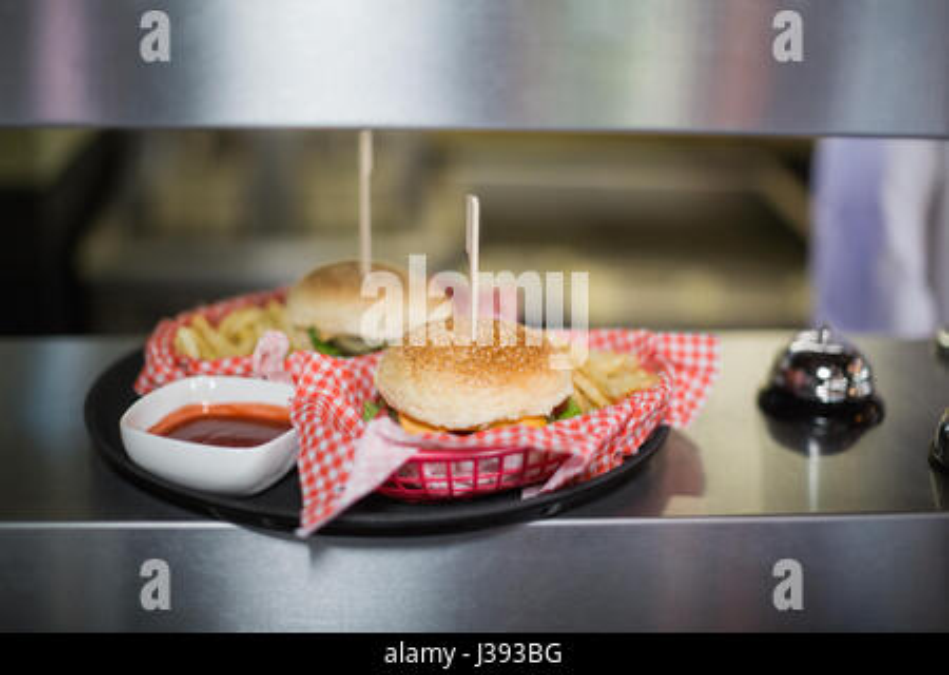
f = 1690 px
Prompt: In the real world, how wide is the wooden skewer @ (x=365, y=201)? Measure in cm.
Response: 0.7 cm

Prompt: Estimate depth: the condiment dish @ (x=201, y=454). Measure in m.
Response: 0.990 m

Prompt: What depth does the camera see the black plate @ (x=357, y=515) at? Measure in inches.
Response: 38.3 in

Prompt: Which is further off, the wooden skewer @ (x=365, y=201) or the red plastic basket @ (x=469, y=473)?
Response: the wooden skewer

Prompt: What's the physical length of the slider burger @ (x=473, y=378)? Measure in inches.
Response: 4.7 in

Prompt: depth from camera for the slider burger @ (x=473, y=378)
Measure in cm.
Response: 102.4 cm

